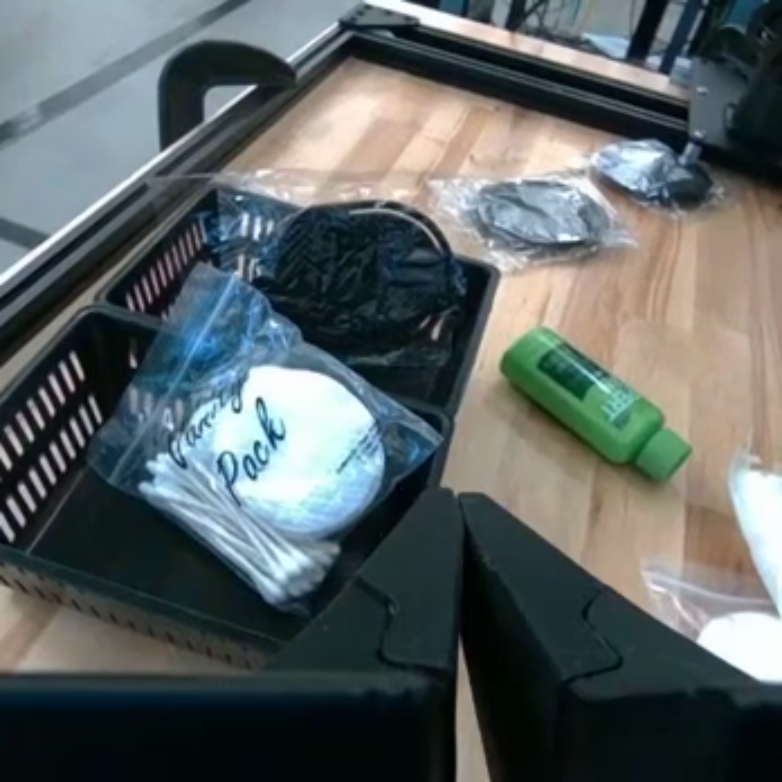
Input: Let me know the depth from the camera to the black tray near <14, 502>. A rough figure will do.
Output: I'd say 0.27 meters.
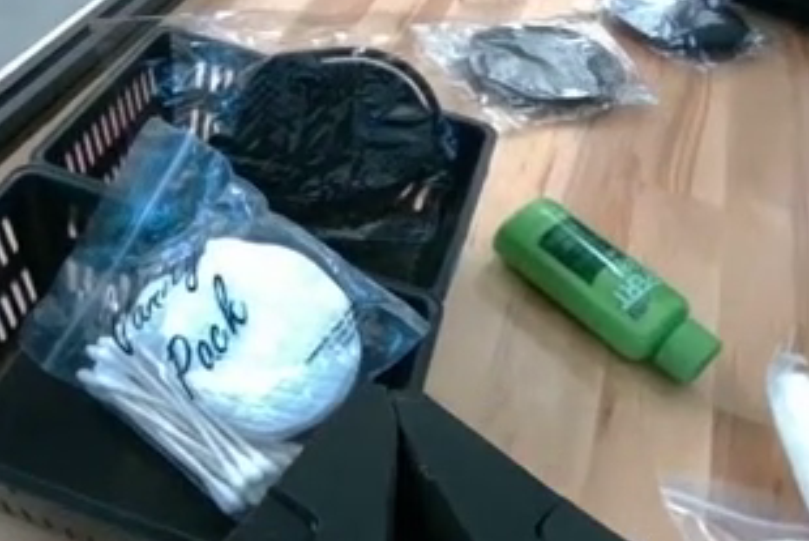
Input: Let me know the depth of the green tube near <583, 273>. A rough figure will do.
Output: I'd say 0.36 meters.
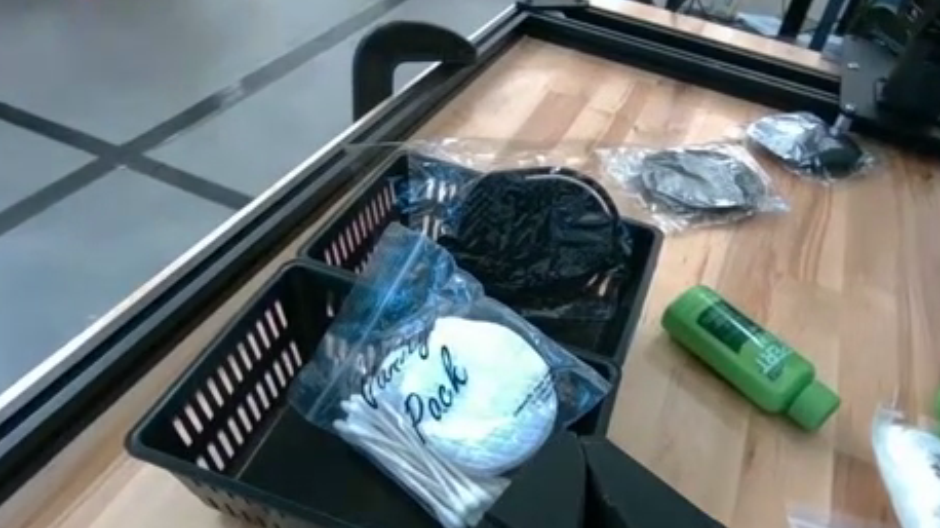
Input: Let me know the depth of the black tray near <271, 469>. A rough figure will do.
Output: I'd say 0.29 meters.
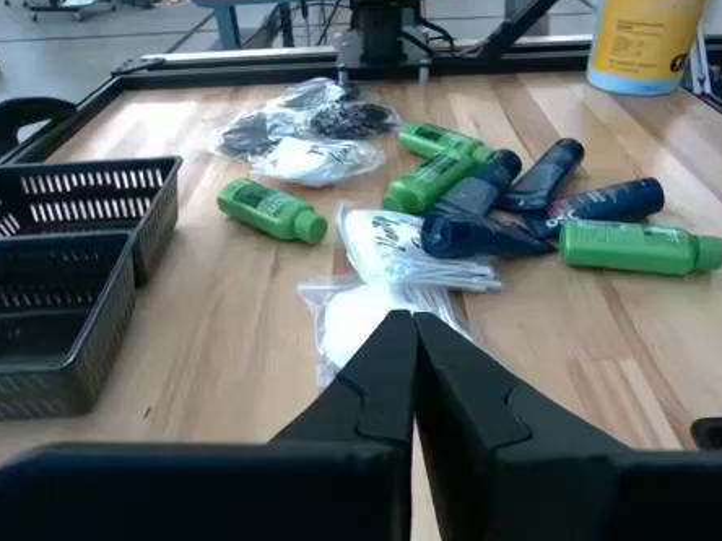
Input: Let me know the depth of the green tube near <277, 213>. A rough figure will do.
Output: I'd say 0.41 meters.
